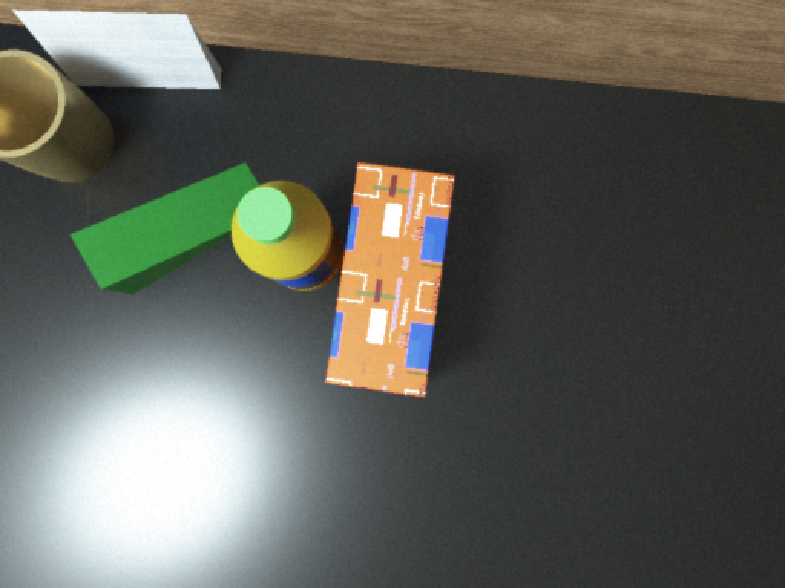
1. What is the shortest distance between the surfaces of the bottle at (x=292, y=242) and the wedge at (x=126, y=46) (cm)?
12 centimeters
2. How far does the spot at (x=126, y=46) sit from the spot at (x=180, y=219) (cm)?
13 centimeters
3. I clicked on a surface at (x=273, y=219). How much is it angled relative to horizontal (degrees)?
0°
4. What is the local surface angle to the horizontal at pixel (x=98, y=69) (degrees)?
77°
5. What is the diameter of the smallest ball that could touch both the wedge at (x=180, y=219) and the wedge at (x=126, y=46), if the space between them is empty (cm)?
7 centimeters
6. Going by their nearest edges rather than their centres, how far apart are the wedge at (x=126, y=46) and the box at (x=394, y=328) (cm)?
15 centimeters
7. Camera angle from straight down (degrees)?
5°
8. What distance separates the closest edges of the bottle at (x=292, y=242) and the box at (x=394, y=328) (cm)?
1 centimeter
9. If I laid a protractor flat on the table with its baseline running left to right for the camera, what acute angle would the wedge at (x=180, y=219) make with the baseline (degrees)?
31°
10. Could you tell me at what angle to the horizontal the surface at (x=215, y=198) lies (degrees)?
20°
